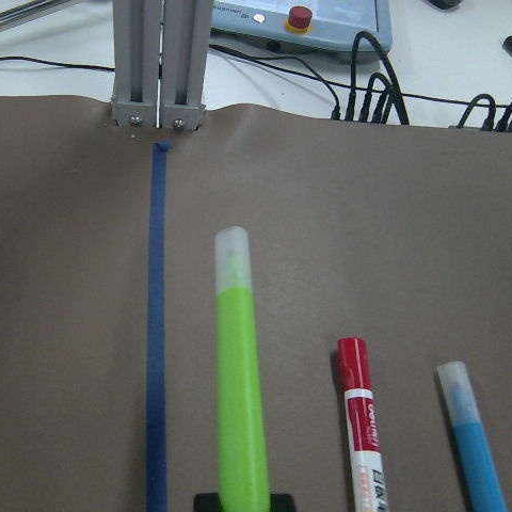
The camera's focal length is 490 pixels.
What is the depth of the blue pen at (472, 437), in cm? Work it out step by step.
Actual span ≈ 1.5 cm
Edges: (457, 442), (485, 434)
Span in the image = √((485 - 457)² + (442 - 434)²) = 29 px
Depth = focal length × actual span / span in the image = 490 × 1.5 / 29 = 25.3 cm
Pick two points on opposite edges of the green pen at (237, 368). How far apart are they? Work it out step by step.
Actual span ≈ 1.3 cm
Edges: (218, 369), (257, 368)
Span in the image = √((257 - 218)² + (369 - 368)²) = 39 px
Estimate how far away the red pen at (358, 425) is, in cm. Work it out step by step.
Actual span ≈ 1.4 cm
Edges: (348, 427), (375, 423)
Span in the image = √((375 - 348)² + (427 - 423)²) = 27 px
Depth = focal length × actual span / span in the image = 490 × 1.4 / 27 = 25.4 cm
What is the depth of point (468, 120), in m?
0.595
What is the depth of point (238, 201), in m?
0.356
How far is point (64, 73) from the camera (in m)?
0.577
